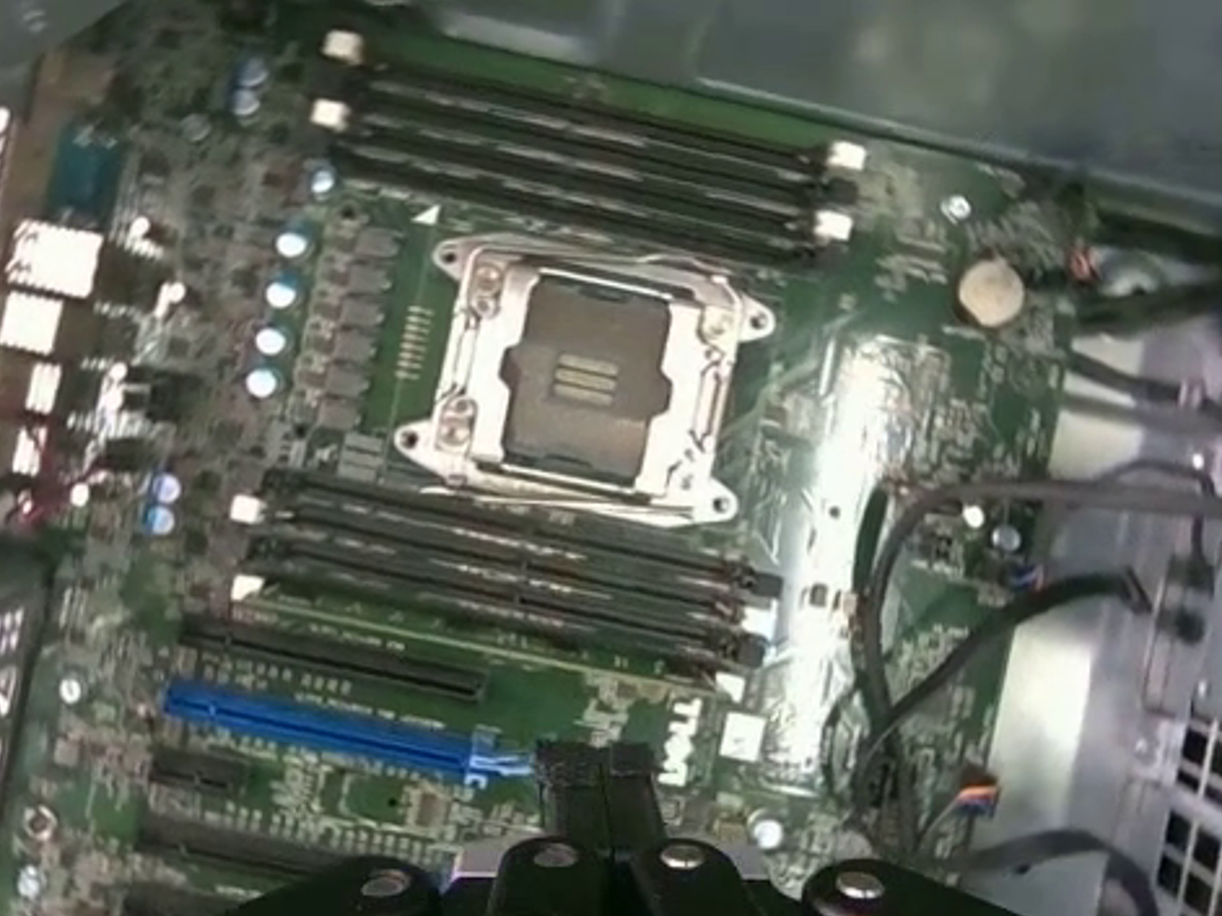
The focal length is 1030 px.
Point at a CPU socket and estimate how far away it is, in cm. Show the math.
Pixel: (587, 364)
Edges: (444, 358), (724, 402)
Apparent size = sqrt((724 - 444)**2 + (402 - 358)**2) = 283 px
Actual size ~ 8.4 cm
Distance = focal length * actual size / apparent size = 1030 * 8.4 / 283 = 30.6 cm
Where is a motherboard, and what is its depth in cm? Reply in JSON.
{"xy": [483, 387], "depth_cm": 30.1}
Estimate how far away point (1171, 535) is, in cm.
31.8
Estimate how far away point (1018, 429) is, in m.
0.312
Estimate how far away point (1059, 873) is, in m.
0.317
